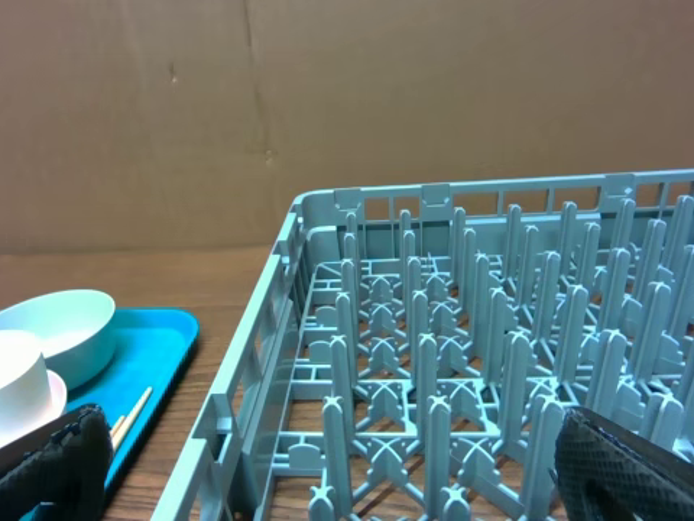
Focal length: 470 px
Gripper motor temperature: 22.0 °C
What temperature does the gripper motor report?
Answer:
22.0 °C
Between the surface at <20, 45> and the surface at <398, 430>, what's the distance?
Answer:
roughly 61.4 centimeters
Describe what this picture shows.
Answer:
A grey dish rack with rows of upright prongs sits on a brown wood-grain surface beside a blue tray holding a bowl and other white dishes, with black gripper fingers at the lower edges.
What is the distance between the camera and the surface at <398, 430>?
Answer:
roughly 32.8 centimeters
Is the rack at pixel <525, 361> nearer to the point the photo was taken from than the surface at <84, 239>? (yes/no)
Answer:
yes
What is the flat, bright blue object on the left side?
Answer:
A tray
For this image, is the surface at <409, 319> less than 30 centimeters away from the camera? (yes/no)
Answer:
no
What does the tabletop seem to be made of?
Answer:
It seems to be made of wood, or something with a wood-grain finish.
